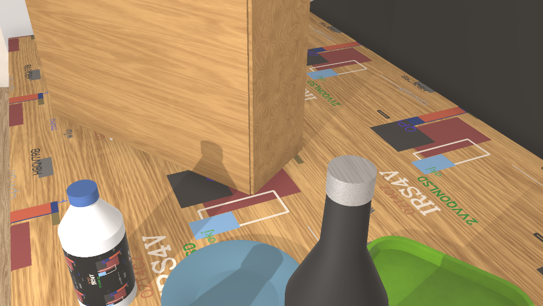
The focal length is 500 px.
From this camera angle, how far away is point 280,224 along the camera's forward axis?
0.706 m

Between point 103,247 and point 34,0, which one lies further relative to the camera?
point 34,0

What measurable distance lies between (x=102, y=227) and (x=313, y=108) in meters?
0.566

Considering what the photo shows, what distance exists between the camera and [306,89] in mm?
1065

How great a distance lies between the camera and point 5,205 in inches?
76.39

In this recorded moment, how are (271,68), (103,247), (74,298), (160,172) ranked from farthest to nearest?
(160,172) → (271,68) → (74,298) → (103,247)

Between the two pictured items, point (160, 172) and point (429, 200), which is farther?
point (160, 172)

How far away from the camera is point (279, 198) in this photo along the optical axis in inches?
29.78

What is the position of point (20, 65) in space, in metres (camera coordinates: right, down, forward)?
(-0.581, -0.203, 1.153)

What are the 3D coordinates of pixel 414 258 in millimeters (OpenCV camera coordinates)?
(188, 138, 651)

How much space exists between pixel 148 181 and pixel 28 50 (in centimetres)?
66.4

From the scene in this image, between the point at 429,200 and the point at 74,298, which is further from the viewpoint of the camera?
the point at 429,200

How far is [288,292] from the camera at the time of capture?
1.189 feet

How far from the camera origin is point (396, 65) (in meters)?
1.169

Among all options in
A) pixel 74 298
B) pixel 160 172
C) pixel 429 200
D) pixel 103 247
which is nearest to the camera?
pixel 103 247

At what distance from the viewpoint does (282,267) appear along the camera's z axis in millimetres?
621

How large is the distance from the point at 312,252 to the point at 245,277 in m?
0.292

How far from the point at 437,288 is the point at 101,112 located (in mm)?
614

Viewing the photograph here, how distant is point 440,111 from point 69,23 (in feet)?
2.303

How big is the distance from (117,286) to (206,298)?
104 millimetres

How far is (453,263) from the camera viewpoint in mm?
625

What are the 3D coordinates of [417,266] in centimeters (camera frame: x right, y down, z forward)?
(18.7, 14.6, 63.8)

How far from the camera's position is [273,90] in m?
0.713
